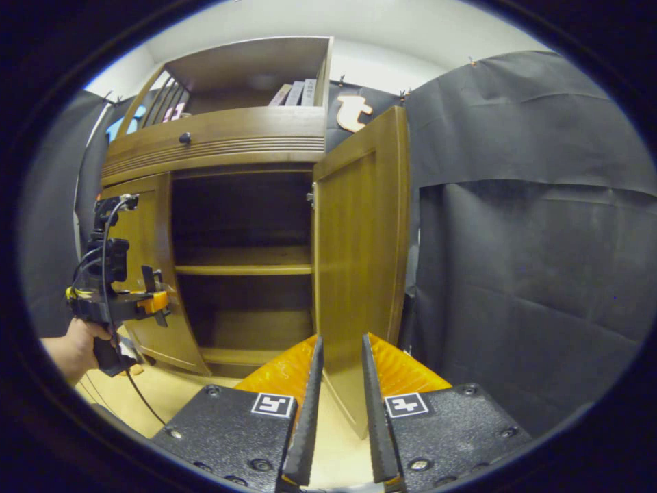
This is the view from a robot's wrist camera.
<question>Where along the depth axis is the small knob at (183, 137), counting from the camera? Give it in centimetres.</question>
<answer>approximately 31.4 centimetres</answer>
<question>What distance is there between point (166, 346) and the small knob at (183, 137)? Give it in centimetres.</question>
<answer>approximately 56.0 centimetres</answer>
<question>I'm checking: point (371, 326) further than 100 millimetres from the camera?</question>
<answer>yes</answer>
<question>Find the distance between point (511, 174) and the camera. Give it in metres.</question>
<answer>approximately 0.489 metres</answer>
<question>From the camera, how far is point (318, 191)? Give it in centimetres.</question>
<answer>approximately 38.0 centimetres</answer>
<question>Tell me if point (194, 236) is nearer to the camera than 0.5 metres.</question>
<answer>no</answer>
